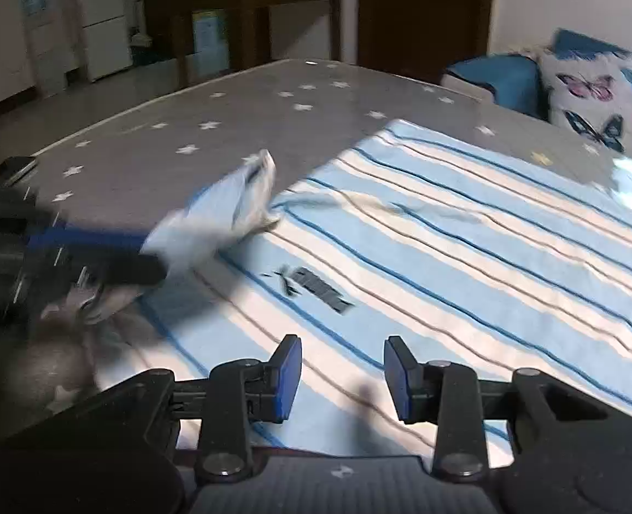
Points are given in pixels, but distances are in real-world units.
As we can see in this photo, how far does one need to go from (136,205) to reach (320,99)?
0.31 m

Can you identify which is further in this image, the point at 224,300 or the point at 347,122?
the point at 347,122

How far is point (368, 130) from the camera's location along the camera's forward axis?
0.44 metres

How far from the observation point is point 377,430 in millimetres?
175

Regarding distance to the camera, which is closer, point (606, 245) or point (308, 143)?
point (606, 245)

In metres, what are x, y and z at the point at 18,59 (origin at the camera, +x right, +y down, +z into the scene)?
(-3.073, -1.963, 2.934)

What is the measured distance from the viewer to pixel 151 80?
3.28 m

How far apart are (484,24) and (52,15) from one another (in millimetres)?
3844

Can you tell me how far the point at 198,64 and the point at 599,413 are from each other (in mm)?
4114

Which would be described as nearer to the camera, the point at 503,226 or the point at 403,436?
the point at 403,436

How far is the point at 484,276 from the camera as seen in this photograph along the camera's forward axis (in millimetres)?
253

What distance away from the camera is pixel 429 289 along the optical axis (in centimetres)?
24.6

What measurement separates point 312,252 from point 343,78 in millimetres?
444

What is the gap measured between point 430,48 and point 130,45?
339.6 centimetres

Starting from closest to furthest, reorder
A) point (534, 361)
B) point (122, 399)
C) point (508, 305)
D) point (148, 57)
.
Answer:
point (122, 399), point (534, 361), point (508, 305), point (148, 57)

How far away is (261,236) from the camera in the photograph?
0.936 ft

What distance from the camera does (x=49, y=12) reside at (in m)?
2.80

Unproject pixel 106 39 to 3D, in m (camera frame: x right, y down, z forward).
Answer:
(-2.080, -2.087, 3.159)

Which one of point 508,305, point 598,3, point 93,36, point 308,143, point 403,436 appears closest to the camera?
point 403,436

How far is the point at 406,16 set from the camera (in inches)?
82.58

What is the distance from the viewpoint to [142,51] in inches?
149.60

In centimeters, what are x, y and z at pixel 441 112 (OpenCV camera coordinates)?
(16.4, -19.1, 49.4)

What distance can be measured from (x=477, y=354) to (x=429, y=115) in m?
0.37
